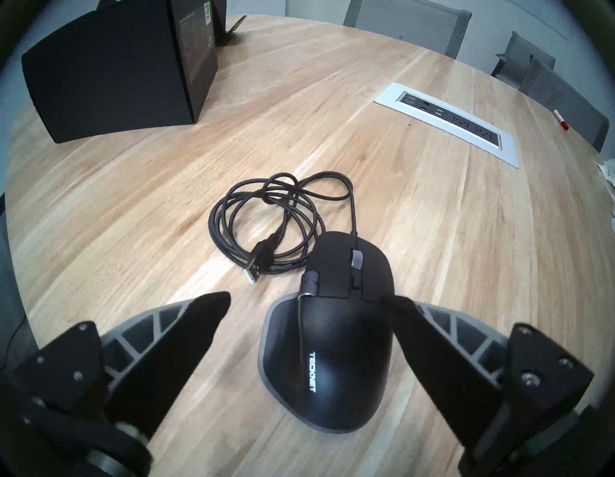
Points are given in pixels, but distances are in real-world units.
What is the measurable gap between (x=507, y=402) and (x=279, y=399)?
11.5 cm

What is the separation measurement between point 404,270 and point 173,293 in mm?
177

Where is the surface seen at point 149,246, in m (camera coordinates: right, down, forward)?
(-0.126, 0.011, 0.179)

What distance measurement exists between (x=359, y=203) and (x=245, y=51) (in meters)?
0.48

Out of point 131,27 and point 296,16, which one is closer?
point 131,27

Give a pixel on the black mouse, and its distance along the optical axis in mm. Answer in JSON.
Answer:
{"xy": [332, 349], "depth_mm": 110}

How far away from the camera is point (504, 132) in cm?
36.2

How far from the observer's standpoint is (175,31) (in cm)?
19.1

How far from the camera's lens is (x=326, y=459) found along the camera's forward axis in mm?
111

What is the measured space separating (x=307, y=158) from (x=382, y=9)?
919mm

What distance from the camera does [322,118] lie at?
0.31 m

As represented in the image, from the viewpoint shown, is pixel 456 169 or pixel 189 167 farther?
pixel 456 169

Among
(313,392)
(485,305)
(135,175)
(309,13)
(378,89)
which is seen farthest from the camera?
(309,13)

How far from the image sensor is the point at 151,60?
8.22 inches

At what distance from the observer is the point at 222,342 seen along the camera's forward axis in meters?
0.14

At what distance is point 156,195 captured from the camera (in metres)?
0.21

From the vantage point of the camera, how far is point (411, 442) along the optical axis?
117mm

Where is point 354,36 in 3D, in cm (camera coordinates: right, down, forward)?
(15.4, -59.8, 63.4)
